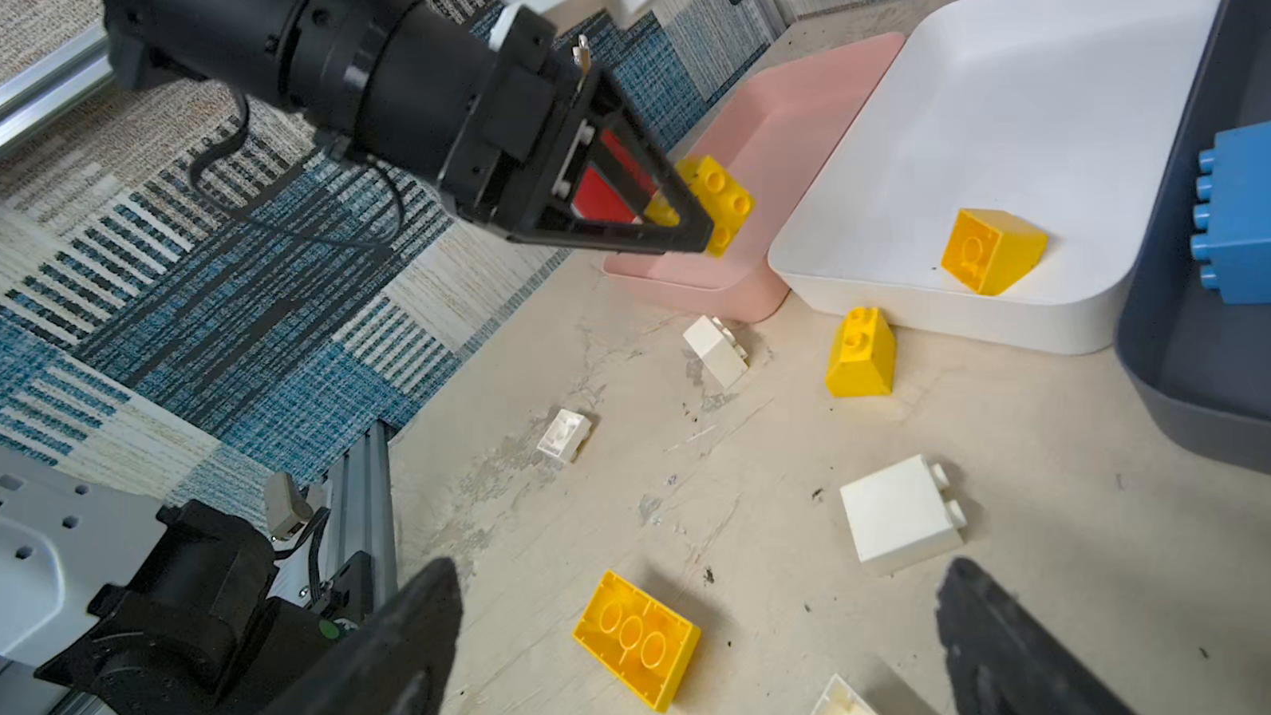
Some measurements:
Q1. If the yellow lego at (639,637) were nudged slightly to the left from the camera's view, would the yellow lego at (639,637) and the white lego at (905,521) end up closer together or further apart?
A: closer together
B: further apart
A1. B: further apart

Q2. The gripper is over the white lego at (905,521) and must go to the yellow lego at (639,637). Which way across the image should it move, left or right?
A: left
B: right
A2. A: left

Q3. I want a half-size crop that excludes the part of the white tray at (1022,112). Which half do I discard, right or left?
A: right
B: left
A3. A: right

